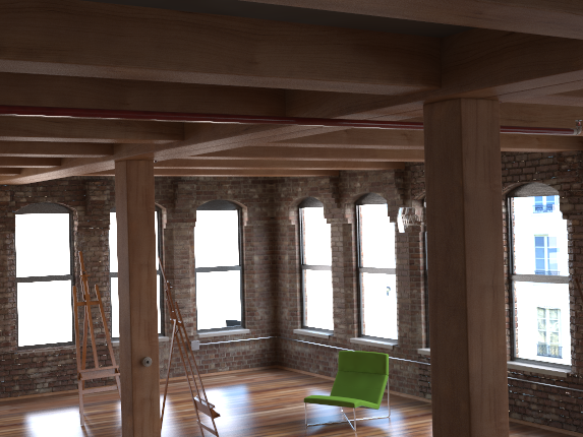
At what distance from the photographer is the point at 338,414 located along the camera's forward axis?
37.6 ft

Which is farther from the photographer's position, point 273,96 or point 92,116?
point 273,96

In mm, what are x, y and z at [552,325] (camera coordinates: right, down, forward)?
(2995, 1235, 10660)

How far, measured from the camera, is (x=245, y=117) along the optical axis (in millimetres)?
5070

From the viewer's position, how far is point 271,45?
420 cm

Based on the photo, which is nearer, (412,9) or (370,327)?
(412,9)

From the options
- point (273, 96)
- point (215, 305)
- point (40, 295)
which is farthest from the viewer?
point (215, 305)

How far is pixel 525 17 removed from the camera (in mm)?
3161

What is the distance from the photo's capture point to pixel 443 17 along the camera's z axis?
3103 mm

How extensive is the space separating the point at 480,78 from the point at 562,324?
6.63m

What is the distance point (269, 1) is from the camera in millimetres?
2762

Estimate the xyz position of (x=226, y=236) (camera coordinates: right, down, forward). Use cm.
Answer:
(-108, 29, 1490)

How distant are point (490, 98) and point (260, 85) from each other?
1.31m

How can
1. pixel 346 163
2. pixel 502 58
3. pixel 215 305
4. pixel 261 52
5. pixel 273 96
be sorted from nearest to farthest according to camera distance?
1. pixel 261 52
2. pixel 502 58
3. pixel 273 96
4. pixel 346 163
5. pixel 215 305

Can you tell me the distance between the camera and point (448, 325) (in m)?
4.98

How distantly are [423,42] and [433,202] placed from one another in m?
0.89

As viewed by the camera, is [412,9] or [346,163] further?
[346,163]

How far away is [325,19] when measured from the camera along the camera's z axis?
13.9 feet

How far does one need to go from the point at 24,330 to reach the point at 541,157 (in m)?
7.53

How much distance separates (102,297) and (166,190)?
1.96 metres

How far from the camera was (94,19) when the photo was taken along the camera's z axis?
12.2 ft

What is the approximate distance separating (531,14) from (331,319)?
11311 mm

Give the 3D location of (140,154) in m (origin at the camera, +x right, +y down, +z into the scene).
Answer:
(-1.35, -0.57, 7.98)
